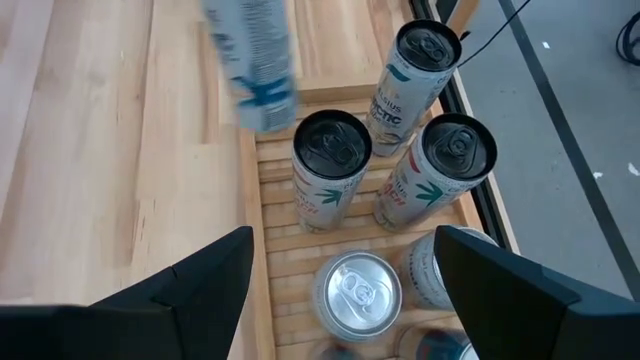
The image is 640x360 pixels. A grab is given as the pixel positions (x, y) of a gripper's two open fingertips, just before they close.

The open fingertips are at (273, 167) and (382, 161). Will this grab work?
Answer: Yes

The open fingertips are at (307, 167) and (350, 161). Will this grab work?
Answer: No

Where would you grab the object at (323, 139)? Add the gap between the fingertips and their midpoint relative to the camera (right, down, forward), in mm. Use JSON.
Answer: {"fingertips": [[279, 152], [377, 173]], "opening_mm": 78, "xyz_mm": [9, -15, 252]}

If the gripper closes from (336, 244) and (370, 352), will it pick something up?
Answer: Yes

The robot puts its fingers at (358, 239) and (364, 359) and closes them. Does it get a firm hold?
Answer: Yes

